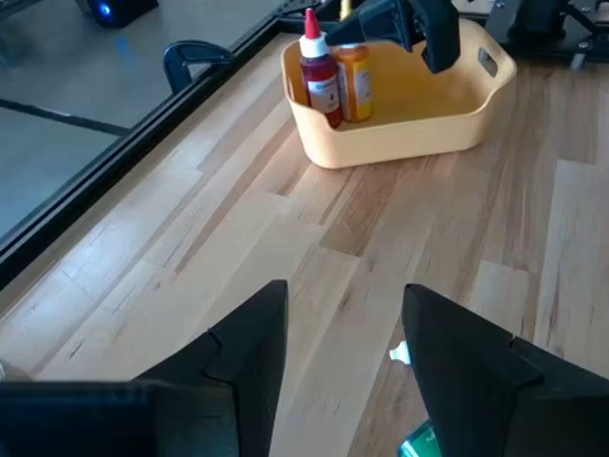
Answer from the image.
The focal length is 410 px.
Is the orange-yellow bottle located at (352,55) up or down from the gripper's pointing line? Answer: up
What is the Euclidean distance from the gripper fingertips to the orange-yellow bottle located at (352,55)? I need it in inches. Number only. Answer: 13.6
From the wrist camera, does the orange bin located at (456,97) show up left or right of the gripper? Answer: right
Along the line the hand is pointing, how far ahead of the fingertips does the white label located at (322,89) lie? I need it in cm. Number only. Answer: 33.2
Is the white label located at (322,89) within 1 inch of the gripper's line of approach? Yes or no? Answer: No.
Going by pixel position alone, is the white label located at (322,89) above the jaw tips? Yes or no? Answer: Yes.
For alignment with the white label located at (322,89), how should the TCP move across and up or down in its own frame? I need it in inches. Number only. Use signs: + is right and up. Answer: [-0.2, 1.9]
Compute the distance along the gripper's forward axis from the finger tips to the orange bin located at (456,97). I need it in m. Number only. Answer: 0.387
